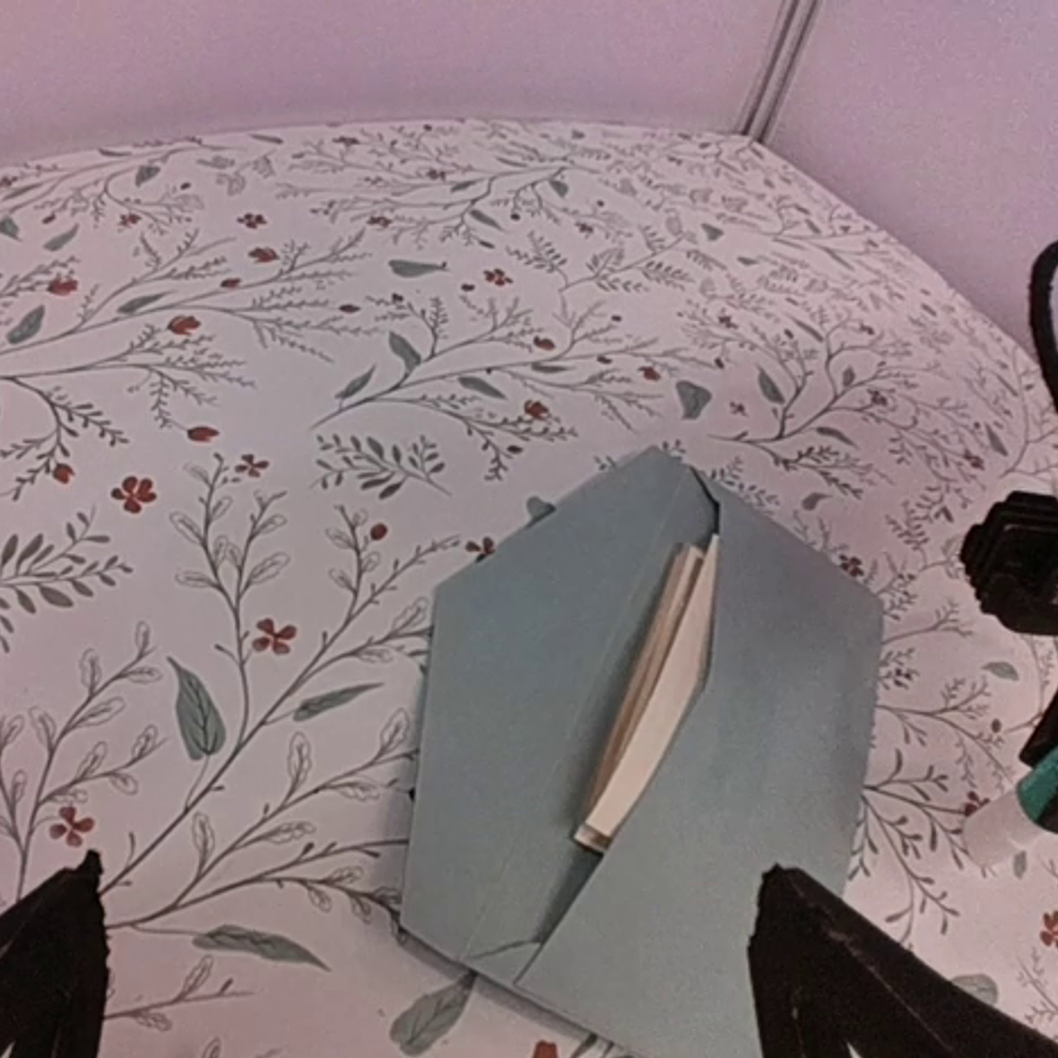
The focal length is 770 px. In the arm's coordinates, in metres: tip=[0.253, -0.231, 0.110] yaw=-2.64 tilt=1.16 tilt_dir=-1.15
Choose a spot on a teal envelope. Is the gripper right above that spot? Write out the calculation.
Teal envelope: at (622, 939)
Spot straight below the gripper: (351, 997)
Gap right in the picture ≈ 0.070 m
Gap up in the picture ≈ 0.014 m
Picture right, in the arm's axes = (cos(yaw), sin(yaw)) = (cos(-2.64), sin(-2.64)) = (-0.877, -0.481)
Picture up, in the arm's axes = (-sin(yaw), cos(yaw)) = (0.481, -0.877)
Move = gap right * picture right + gap up * picture up = 0.070 * (-0.877, -0.481) + 0.014 * (0.481, -0.877) = (-0.055, -0.046) m
Goal = tip + move = (0.253, -0.231) + (-0.055, -0.046) = (0.198, -0.277) m
Distance to move = sqrt((-0.055)^2 + (-0.046)^2) = 0.072 m
Lined up (within 0.02 m)? 0.072 >= 0.02, so no
